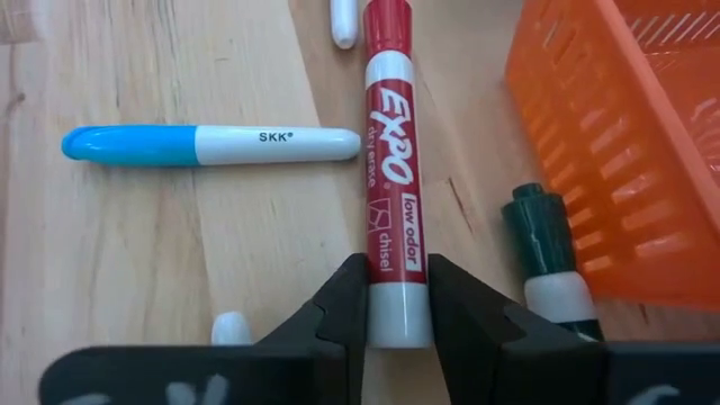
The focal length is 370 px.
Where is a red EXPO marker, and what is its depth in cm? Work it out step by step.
Pixel: (387, 169)
Edges: (366, 174), (418, 174)
Size in the image = 418 − 366 = 52 px
Actual size ≈ 1.5 cm
Distance = focal length × actual size ÷ size in the image = 370 × 1.5 ÷ 52 = 10.7 cm
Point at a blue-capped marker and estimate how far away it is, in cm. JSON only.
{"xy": [208, 143], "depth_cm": 10.8}
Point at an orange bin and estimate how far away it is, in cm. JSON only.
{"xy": [630, 146], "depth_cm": 8.0}
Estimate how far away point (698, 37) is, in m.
0.143
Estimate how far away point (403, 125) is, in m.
0.110
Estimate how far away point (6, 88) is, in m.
0.118
